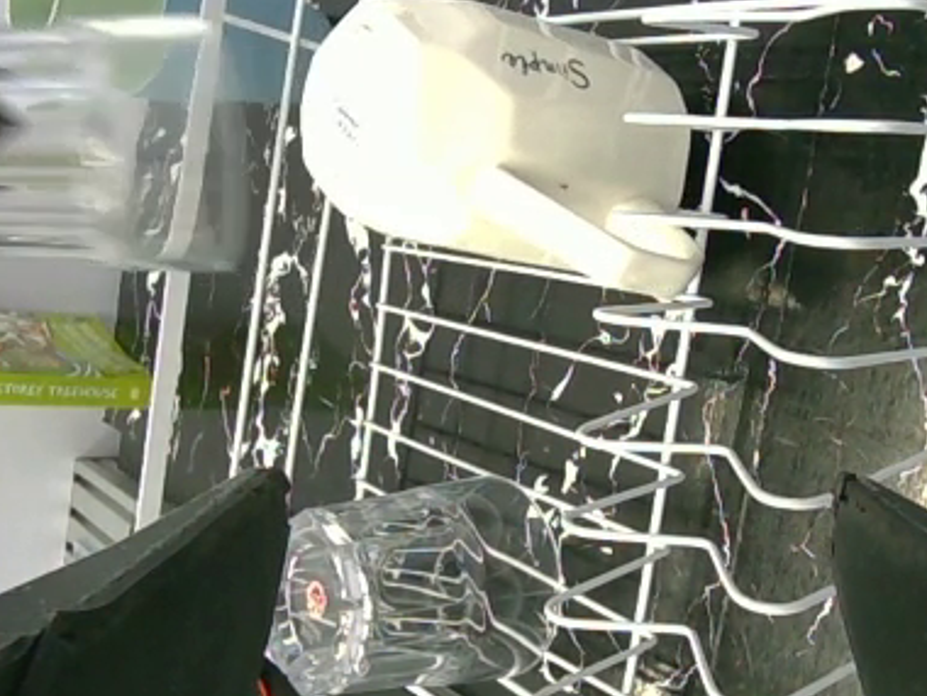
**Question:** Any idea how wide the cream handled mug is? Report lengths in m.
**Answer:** 0.074m

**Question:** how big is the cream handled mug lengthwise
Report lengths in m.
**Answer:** 0.129m

